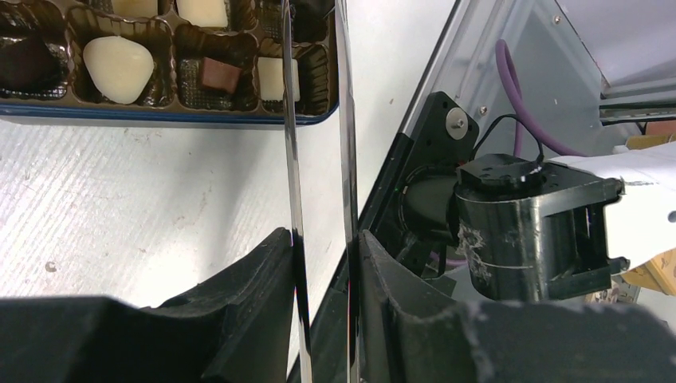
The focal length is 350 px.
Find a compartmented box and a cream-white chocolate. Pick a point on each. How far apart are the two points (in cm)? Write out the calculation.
Compartmented box: pixel (68, 21), depth: about 15.2 cm
Cream-white chocolate: pixel (118, 59), depth: about 18.0 cm
Offset across the image: about 0.7 cm
Depth offset = 18.0 - 15.2 = 2.8 cm
Straight-line distance = sqrt(offset across the image^2 + depth offset^2) = sqrt(0.7^2 + 2.8^2) = 2.9 cm
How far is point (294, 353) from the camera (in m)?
0.273
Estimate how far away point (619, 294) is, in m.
0.558
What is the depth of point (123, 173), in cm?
20.6
